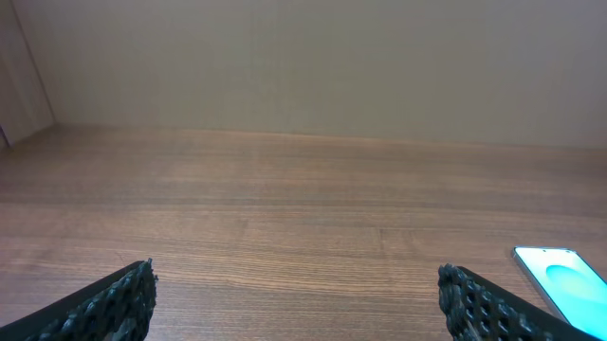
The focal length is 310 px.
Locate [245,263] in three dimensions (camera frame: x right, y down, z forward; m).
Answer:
(-0.063, 0.099, 0.327)

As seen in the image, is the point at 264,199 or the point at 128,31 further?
the point at 128,31

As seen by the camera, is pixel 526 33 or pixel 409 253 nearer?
pixel 409 253

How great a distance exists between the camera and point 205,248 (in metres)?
0.34

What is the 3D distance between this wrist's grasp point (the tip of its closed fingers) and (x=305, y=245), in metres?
0.26

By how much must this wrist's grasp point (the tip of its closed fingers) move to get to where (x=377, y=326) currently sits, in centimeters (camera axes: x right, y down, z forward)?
(6.5, 10.3, 17.4)

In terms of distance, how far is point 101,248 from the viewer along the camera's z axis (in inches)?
13.31

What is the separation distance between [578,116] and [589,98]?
0.03m

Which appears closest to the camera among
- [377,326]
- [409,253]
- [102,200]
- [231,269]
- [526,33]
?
[377,326]

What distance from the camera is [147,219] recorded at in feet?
1.26

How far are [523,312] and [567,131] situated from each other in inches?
28.58

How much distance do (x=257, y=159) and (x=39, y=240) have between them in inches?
12.00

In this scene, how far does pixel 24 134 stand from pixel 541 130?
3.284 ft

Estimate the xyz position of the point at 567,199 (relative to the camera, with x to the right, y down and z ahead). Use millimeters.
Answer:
(396, 42, 457)

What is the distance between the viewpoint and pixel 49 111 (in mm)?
628

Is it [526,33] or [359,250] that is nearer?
[359,250]

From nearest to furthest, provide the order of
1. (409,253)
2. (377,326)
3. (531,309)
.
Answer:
(531,309), (377,326), (409,253)

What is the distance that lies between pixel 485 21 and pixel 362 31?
206 millimetres

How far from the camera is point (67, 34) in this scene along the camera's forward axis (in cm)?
56.1

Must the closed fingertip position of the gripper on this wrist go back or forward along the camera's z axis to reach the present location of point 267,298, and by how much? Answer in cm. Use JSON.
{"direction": "forward", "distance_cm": 19.5}

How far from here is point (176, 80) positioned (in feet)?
1.95

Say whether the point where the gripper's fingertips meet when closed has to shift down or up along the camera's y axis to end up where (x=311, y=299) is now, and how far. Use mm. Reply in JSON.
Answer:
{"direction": "down", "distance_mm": 88}

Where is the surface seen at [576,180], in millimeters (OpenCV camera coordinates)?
(453, 15, 506)

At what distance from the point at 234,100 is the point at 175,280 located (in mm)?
392

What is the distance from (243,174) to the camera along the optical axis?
1.592 feet

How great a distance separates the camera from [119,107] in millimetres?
626

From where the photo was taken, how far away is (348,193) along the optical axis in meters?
0.45
